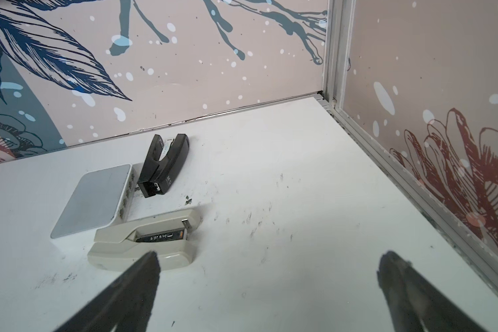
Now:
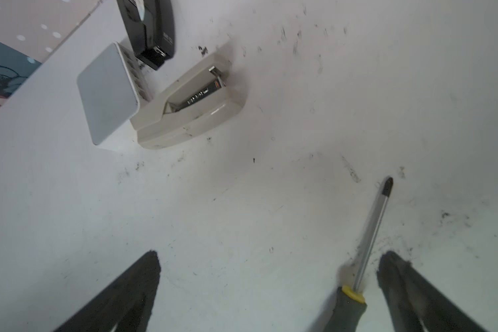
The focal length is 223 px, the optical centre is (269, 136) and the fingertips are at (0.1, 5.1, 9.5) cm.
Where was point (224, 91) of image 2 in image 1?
[182, 244]
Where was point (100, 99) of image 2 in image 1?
[87, 200]
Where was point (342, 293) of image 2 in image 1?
out of view
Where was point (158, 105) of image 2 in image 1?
[127, 229]
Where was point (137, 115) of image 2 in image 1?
[105, 228]
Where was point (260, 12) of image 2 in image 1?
[240, 194]
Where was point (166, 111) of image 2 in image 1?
[129, 238]
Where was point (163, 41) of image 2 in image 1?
[164, 181]
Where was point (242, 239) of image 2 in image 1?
out of view
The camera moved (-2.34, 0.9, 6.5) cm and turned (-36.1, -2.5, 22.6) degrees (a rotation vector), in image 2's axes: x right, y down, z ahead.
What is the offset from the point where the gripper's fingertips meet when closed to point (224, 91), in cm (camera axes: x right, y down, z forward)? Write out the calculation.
In image 1: (182, 244)
Lens distortion: small, but non-square pixels can throw off triangulation
Depth by eye: about 18.6 cm
Right of the camera: about -3.8 cm
Down from the camera: about -3.5 cm
Offset = (right, down, depth) - fingertips = (-3.8, -3.5, 18.6) - (0.1, 5.1, 9.5) = (-3.9, -8.6, 9.1) cm
If I closed now, would that point be between the fingertips? no
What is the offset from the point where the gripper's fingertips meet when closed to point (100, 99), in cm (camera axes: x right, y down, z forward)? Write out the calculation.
In image 1: (87, 200)
Lens distortion: small, but non-square pixels can throw off triangulation
Depth by eye: about 24.2 cm
Right of the camera: about -18.4 cm
Down from the camera: about -3.7 cm
Offset = (right, down, depth) - fingertips = (-18.4, -3.7, 24.2) - (0.1, 5.1, 9.5) = (-18.5, -8.8, 14.7) cm
If I closed now, would that point be between the fingertips? no
